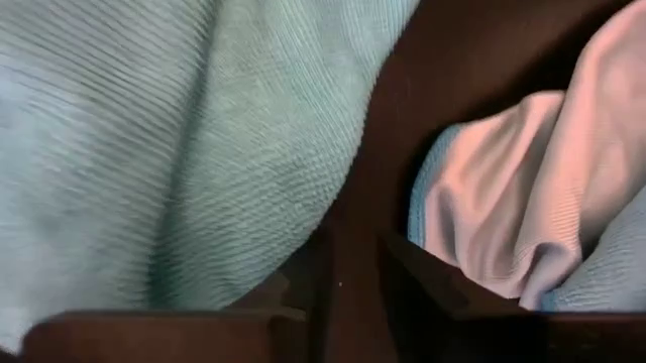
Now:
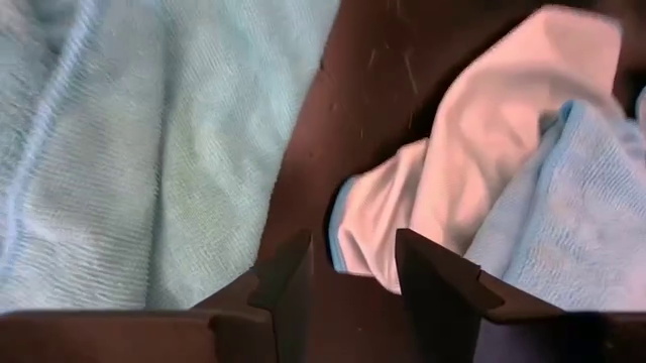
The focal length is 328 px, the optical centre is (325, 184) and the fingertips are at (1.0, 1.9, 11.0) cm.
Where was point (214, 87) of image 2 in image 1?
out of view
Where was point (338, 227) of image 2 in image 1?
[430, 187]
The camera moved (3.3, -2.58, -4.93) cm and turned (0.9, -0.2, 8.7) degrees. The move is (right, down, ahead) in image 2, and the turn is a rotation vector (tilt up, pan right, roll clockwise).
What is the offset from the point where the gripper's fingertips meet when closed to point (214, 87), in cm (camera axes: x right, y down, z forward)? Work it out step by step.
Match in image 1: out of view, so can't triangulate
Depth ~ 14.3 cm
Right of the camera = (x - centre x) * depth / focal length = (214 - 325) * 14.3 / 328 = -4.8 cm
Down from the camera = (y - centre y) * depth / focal length = (87 - 184) * 14.3 / 328 = -4.2 cm
Offset = (right, down, depth) - fingertips = (-4.8, -4.2, 14.3) - (1.0, 1.9, 11.0) = (-5.8, -6.1, 3.3) cm
If I closed now, would that point be between the fingertips? no
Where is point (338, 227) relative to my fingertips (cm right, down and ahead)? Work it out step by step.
Match in image 1: (430, 187)
Lens distortion: small
Without the rotation = (430, 187) rotated by (-0.9, 0.2, -8.7) degrees = (431, 176)
Shift in x = 431 - 338 = 93 px
Pixels from centre = 431 - 325 = 106 px
Depth = (focal length * move right - pixels from centre * move ahead) / shift = (328 * 3.3 - 106 * (-4.93)) / 93 = (1082.4 - (-522.58)) / 93 = 1604.98 / 93 = 17.3 cm
Right of the camera = (x - centre x) * depth / focal length = (338 - 325) * 17.3 / 328 = 0.7 cm
Down from the camera = (y - centre y) * depth / focal length = (227 - 184) * 17.3 / 328 = 2.3 cm
Offset = (right, down, depth) - fingertips = (0.7, 2.3, 17.3) - (1.0, 1.9, 11.0) = (-0.3, 0.4, 6.3) cm
If I closed now, would that point be between the fingertips? no
